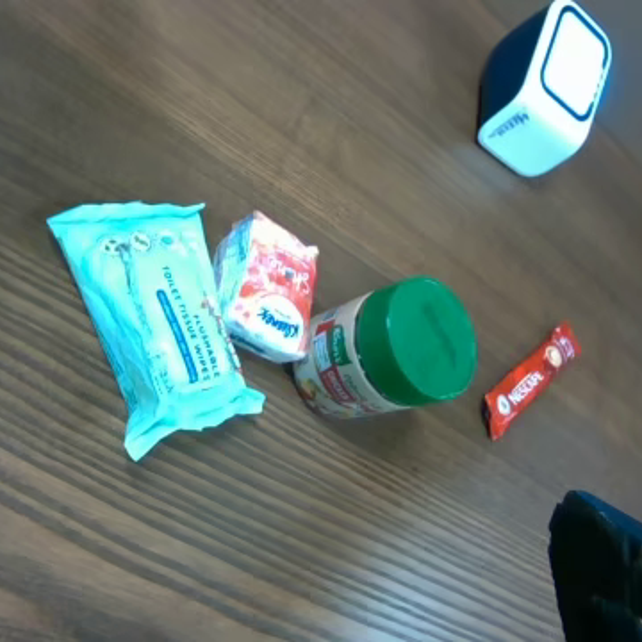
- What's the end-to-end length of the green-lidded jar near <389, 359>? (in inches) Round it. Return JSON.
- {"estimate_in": 4}
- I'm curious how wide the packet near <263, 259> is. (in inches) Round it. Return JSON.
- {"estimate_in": 2}
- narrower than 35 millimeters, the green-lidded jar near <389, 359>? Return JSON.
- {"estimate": false}
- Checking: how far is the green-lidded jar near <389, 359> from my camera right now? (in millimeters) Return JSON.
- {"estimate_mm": 284}
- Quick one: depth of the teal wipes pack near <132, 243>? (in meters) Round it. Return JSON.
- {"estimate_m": 0.28}
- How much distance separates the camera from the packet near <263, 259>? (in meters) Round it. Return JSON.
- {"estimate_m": 0.32}
